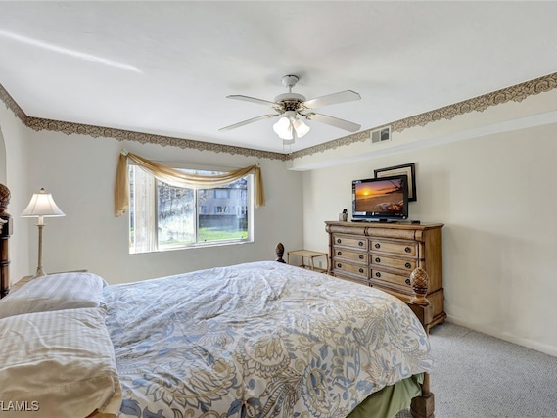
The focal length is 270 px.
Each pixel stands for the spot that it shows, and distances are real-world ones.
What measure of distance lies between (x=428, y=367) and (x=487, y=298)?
1764 millimetres

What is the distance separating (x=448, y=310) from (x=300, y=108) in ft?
9.43

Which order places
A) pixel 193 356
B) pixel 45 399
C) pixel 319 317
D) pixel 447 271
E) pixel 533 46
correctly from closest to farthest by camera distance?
pixel 45 399
pixel 193 356
pixel 319 317
pixel 533 46
pixel 447 271

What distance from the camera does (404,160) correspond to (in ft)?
11.8

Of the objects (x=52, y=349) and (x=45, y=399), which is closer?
(x=45, y=399)

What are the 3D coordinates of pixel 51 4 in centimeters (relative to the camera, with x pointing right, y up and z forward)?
(-118, 106, 143)

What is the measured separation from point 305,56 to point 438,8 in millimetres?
811

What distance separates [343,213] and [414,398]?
2.66 metres

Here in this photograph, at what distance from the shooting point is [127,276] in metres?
3.68

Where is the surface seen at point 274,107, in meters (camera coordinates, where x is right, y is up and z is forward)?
(-0.03, 0.84, 2.22)

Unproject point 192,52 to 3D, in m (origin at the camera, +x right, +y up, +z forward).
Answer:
(-0.59, 1.07, 1.86)

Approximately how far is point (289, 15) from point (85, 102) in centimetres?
231

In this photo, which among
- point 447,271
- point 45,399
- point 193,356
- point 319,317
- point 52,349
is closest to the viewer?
point 45,399

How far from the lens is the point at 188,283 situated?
2281mm

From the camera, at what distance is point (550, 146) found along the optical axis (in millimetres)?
2397

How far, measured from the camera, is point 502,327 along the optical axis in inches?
105

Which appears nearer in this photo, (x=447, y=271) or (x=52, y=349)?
(x=52, y=349)

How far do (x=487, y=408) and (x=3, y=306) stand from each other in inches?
115

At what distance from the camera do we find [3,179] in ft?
7.95

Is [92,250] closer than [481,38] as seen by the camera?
No

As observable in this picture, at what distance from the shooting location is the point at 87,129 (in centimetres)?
347

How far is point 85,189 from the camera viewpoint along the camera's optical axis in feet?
11.4

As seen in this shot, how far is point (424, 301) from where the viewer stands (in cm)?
181
